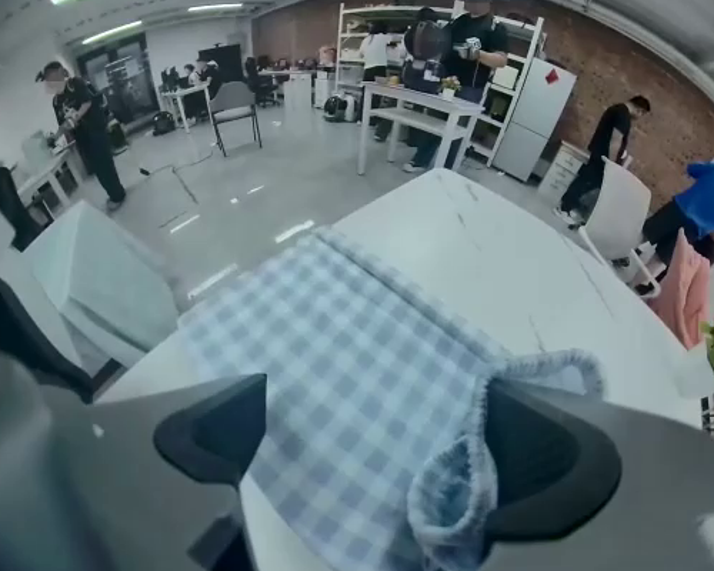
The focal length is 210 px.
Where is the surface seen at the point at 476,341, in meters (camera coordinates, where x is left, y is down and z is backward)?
(-0.093, 0.045, -0.152)

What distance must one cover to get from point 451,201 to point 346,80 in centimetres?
426.9

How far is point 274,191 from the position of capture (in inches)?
63.93

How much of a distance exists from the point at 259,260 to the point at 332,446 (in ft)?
4.039

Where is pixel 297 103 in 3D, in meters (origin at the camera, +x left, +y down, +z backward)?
(1.304, -3.773, -3.594)

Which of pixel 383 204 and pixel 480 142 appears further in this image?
pixel 480 142

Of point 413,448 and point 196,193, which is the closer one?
point 413,448

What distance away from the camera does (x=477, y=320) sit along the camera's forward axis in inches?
6.79

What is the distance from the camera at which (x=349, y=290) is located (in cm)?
18.2

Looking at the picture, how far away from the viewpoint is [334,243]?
0.210 m

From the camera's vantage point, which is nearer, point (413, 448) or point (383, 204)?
point (413, 448)

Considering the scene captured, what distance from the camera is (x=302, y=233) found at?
4.395 feet

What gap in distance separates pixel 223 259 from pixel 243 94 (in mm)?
1862

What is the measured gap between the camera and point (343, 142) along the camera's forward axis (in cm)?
238.2

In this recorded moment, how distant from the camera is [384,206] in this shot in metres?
0.258

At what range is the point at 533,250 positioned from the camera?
235mm

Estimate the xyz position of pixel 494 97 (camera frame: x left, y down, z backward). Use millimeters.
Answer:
(-1721, -2384, -1850)

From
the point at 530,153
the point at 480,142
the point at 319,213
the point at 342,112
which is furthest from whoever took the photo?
the point at 342,112

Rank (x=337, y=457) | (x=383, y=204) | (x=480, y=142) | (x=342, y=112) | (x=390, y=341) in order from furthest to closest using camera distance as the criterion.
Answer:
(x=342, y=112), (x=480, y=142), (x=383, y=204), (x=390, y=341), (x=337, y=457)

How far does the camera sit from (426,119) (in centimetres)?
138.3

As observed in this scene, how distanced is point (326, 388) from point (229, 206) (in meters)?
1.804

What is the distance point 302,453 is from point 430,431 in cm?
8.1

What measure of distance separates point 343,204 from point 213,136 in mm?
2830
